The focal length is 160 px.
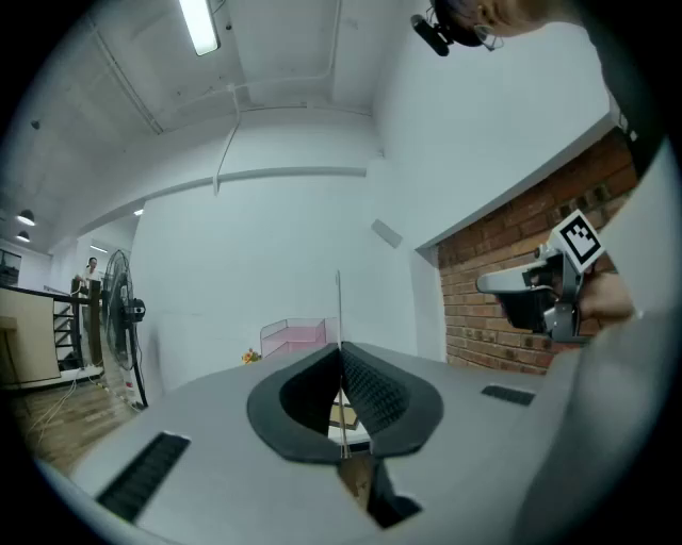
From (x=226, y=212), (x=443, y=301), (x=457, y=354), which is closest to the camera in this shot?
(x=457, y=354)

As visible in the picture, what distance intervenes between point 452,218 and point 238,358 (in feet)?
4.594

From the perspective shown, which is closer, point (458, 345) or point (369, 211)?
point (458, 345)

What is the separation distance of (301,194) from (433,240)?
94.3 cm

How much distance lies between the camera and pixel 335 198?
3.712ft

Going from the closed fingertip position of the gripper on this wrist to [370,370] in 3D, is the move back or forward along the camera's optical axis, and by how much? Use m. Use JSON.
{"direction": "back", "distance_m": 0.034}

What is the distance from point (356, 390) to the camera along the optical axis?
8.6 centimetres

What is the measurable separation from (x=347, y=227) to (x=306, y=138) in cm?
93.3

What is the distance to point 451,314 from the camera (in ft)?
2.599

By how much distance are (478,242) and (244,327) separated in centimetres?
136.5

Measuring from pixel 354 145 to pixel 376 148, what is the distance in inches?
8.02

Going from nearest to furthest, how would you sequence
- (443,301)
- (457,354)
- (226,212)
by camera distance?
1. (457,354)
2. (443,301)
3. (226,212)

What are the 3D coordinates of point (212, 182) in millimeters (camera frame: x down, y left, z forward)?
(-740, 1075, 1050)

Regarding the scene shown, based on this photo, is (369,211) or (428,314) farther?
(369,211)

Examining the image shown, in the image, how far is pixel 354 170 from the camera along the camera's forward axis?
45.91 inches

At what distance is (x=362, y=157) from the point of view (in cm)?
117.7

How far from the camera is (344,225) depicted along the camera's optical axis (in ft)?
3.582

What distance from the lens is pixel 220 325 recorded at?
34.17 inches

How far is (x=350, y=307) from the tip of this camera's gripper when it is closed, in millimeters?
890

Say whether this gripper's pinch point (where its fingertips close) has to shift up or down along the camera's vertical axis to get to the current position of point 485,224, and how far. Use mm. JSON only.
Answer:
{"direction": "up", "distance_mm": 259}

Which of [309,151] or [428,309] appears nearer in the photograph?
[428,309]

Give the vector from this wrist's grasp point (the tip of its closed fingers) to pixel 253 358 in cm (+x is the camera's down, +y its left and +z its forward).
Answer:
(36.7, 41.7, 54.0)

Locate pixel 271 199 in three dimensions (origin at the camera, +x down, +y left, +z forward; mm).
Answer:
(-520, 506, 1081)

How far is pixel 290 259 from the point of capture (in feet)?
3.291

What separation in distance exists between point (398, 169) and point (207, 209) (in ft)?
4.898

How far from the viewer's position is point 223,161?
104.6cm

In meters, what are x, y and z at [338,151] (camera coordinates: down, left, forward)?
(-0.989, 0.011, 1.165)
